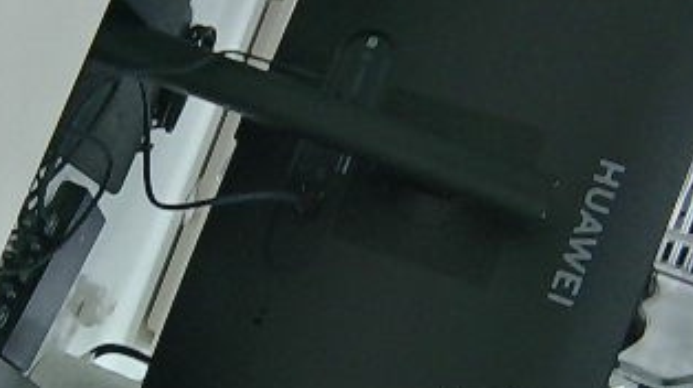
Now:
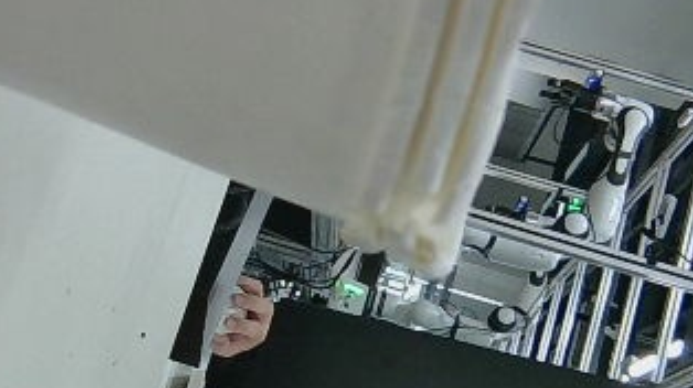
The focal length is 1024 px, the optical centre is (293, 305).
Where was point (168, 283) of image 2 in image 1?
out of view
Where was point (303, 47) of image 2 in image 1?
out of view
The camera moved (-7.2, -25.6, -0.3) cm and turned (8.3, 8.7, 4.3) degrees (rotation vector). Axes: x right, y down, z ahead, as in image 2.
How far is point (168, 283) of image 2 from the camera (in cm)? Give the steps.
In image 1: out of view, so can't triangulate
Depth ≈ 52.4 cm
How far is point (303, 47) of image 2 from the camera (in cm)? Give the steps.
In image 1: out of view, so can't triangulate
Depth ≈ 13.6 cm
